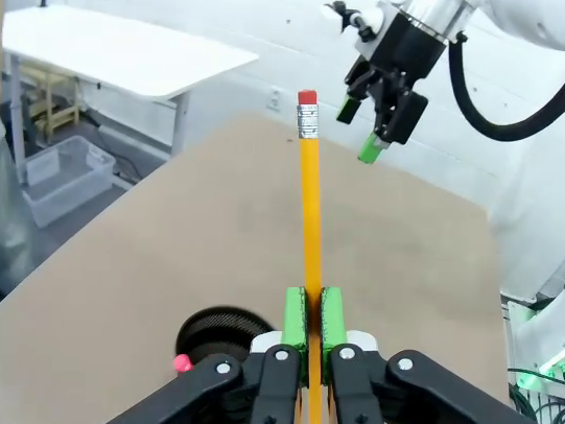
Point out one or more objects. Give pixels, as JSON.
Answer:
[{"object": "pencil", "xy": [310, 205]}]

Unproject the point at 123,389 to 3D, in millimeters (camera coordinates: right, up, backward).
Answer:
(-152, -166, -310)

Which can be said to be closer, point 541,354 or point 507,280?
point 541,354

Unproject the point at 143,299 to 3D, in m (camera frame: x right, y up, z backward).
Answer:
(-0.156, -0.097, -0.397)

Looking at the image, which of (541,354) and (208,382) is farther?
(541,354)

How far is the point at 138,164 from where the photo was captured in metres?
2.10

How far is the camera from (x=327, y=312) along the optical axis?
12.5 centimetres

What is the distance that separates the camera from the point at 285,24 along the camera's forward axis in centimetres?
162.1

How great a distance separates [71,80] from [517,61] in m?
2.56

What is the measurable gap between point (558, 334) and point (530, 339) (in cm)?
7.5

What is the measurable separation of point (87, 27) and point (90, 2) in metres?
1.09

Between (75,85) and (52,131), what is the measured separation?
1.127 feet

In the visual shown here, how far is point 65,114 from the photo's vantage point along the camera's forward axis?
2166mm

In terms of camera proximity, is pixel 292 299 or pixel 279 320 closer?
pixel 292 299

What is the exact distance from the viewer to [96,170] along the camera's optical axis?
177.2cm

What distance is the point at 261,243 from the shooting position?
513 mm

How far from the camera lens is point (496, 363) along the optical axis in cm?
42.5

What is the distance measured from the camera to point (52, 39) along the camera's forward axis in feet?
3.30
